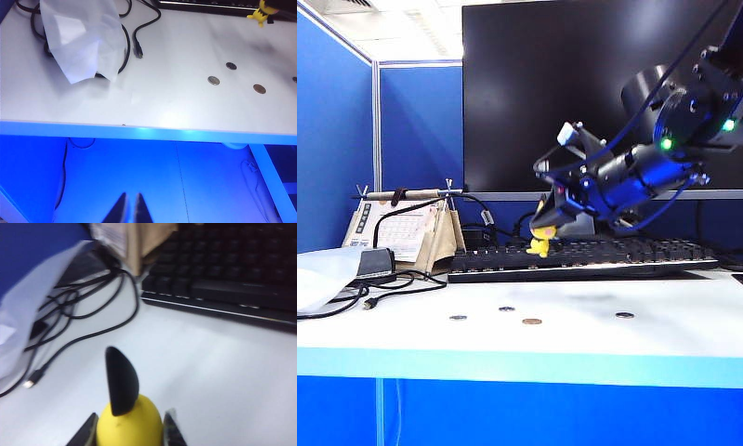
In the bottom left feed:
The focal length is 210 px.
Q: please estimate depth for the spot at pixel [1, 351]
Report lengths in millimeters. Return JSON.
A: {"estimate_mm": 285}
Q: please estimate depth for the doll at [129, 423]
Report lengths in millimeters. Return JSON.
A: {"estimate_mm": 84}
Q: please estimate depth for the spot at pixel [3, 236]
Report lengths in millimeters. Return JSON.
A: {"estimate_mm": 326}
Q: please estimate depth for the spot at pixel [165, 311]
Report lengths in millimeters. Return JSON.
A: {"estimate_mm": 261}
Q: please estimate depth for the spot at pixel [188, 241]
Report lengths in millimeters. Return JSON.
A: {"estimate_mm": 262}
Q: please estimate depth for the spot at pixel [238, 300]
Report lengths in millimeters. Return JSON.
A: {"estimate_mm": 197}
